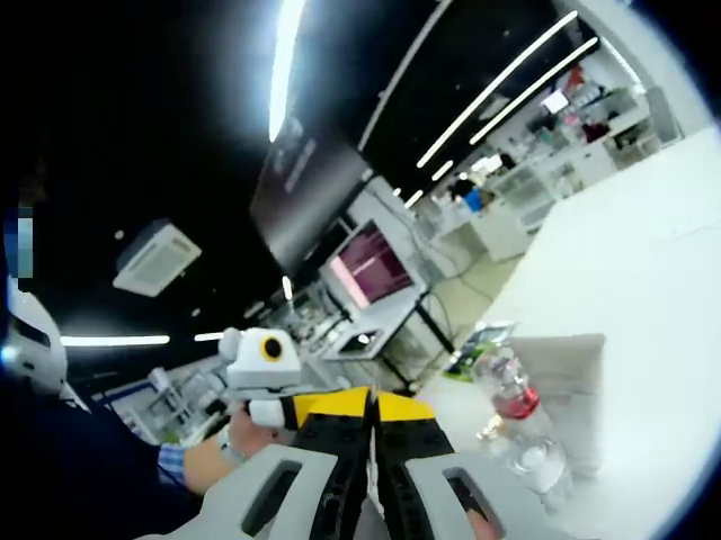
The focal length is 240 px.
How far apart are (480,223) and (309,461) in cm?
306.3

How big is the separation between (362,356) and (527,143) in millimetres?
4972

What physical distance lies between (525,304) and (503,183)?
1573mm

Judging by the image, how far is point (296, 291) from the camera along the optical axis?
4437 millimetres

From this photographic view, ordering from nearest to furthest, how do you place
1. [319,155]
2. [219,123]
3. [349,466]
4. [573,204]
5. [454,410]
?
[349,466]
[454,410]
[319,155]
[573,204]
[219,123]

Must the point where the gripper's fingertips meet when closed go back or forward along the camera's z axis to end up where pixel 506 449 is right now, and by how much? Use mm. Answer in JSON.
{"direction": "forward", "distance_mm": 73}

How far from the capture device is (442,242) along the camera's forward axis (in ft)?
11.361

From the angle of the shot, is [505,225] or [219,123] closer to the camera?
[219,123]

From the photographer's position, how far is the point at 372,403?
9.9 cm

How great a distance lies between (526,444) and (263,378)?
0.745 ft

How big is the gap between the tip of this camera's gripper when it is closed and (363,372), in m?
1.586

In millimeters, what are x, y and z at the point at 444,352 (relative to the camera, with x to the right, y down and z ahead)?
(626, 649, 2044)

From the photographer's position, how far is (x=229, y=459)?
0.176 m

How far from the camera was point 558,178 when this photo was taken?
4.886 ft

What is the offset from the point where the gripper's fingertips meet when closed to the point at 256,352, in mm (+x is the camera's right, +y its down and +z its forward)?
(-128, 15, 79)

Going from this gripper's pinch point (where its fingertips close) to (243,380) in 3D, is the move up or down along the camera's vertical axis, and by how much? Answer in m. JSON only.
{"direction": "down", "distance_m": 0.039}

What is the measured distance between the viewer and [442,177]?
448.7 cm

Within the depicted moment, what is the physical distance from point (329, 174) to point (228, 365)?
1.653ft

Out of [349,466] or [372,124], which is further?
[372,124]

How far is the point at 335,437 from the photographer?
65 millimetres

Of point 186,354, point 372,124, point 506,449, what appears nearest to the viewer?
point 506,449

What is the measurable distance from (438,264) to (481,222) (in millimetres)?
1061

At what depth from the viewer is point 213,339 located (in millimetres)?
3774

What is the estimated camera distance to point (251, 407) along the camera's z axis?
0.142 metres

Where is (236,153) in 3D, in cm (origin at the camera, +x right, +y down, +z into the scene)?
(-141.5, -130.0, 186.7)

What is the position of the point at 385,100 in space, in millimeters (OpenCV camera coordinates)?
(139, -2430, 2536)
